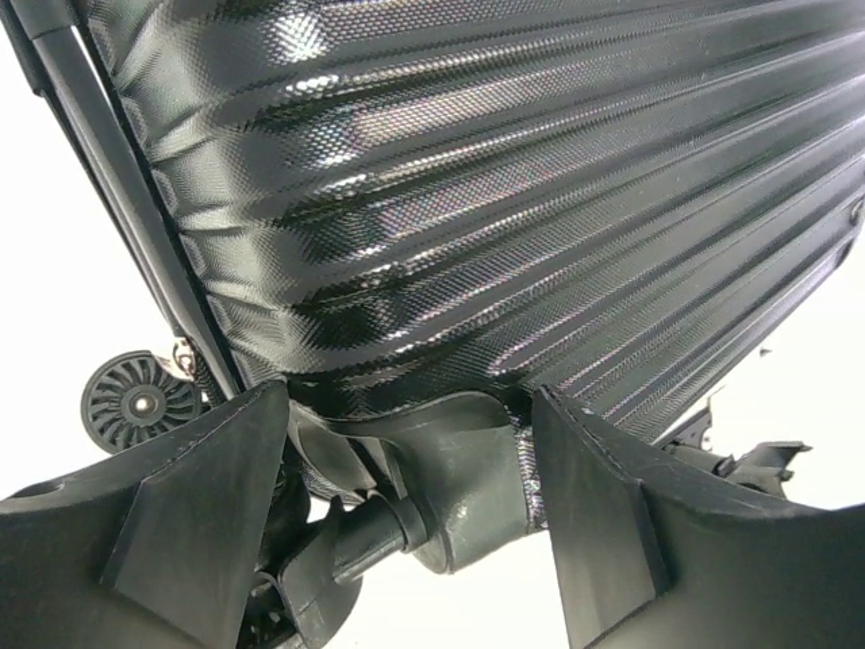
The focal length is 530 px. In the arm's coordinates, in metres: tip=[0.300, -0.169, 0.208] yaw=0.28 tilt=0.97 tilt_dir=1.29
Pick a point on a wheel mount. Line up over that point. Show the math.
Wheel mount: at (465, 486)
Spot straight below the gripper: (413, 391)
Gap right in the picture ≈ 0.010 m
Gap up in the picture ≈ -0.027 m
Picture right, in the arm's axes = (cos(yaw), sin(yaw)) = (cos(0.28), sin(0.28)) = (0.961, 0.276)
Picture up, in the arm's axes = (-sin(yaw), cos(yaw)) = (-0.276, 0.961)
Move = gap right · picture right + gap up · picture up = 0.010 · (0.961, 0.276) + (-0.027) · (-0.276, 0.961) = (0.017, -0.023) m
Goal = tip + move = (0.300, -0.169) + (0.017, -0.023) = (0.317, -0.192) m
Distance to move = √(0.017² + (-0.023)²) = 0.029 m
Lined up before moving (within 0.02 m)? 0.029 ≥ 0.02, so no
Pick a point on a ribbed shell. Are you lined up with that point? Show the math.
Ribbed shell: at (473, 203)
Spot straight below the gripper: (413, 391)
Gap right in the picture ≈ 0.004 m
Gap up in the picture ≈ 0.050 m
Picture right, in the arm's axes = (cos(yaw), sin(yaw)) = (cos(0.28), sin(0.28)) = (0.961, 0.276)
Picture up, in the arm's axes = (-sin(yaw), cos(yaw)) = (-0.276, 0.961)
Move = gap right · picture right + gap up · picture up = 0.004 · (0.961, 0.276) + 0.050 · (-0.276, 0.961) = (-0.010, 0.049) m
Goal = tip + move = (0.300, -0.169) + (-0.010, 0.049) = (0.290, -0.120) m
Distance to move = √((-0.010)² + 0.049²) = 0.050 m
Lined up (within 0.02 m)? 0.050 ≥ 0.02, so no
